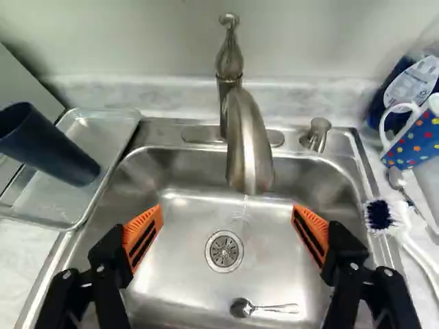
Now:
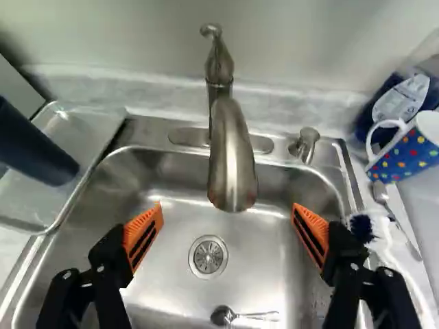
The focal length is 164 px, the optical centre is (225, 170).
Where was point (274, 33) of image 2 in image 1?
[280, 26]
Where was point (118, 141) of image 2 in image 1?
[134, 143]
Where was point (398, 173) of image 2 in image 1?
[414, 158]
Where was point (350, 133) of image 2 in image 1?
[363, 121]
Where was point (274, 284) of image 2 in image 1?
[291, 277]
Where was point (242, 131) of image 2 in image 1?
[257, 118]
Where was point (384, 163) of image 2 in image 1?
[399, 149]
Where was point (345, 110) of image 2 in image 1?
[356, 98]
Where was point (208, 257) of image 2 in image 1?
[223, 251]
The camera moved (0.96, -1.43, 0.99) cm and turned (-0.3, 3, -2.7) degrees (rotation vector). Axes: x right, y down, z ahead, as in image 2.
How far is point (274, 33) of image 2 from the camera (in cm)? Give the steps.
In image 1: (280, 26)
Lens distortion: small
With the camera's turn undone = (280, 26) rotated by (0.3, -3, 2.7) degrees = (277, 29)
Parallax in y = 29 - 33 = -4 px, too small to triangulate
Depth by eye ~ 29.7 cm
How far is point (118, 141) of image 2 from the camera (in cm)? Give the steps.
In image 1: (134, 143)
Lens distortion: small
With the camera's turn undone = (134, 143) rotated by (0.3, -3, 2.7) degrees = (124, 137)
Parallax in x = 124 - 118 = 6 px, too small to triangulate
Depth by eye ~ 40.7 cm
